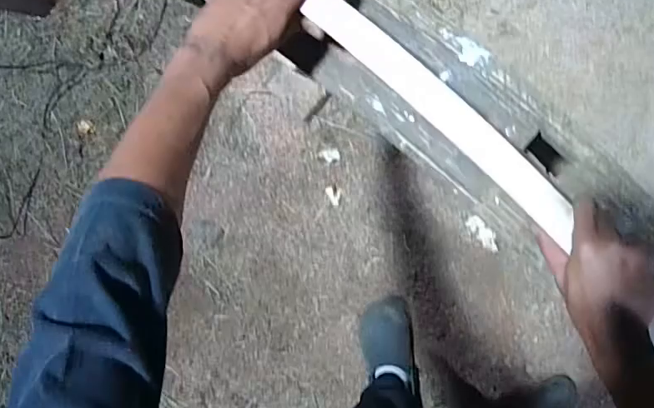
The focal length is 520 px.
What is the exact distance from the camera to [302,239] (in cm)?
112.4

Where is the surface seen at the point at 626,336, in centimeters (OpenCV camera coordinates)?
(23.7, 10.0, 34.8)

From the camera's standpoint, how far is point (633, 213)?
46.8 cm

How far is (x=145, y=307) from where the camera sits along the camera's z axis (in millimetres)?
283

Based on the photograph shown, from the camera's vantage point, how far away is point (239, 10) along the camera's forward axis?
441 millimetres

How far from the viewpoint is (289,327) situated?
1.16 m

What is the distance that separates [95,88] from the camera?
3.878 feet

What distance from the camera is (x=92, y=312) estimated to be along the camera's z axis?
0.836 ft

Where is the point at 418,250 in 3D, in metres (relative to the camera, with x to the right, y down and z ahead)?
(0.192, 0.096, 1.070)

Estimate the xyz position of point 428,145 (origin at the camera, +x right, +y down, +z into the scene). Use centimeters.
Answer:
(10.6, -6.3, 53.6)

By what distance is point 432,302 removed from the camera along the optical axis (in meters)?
1.07

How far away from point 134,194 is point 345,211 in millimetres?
802

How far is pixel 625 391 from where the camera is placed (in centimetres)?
33.8
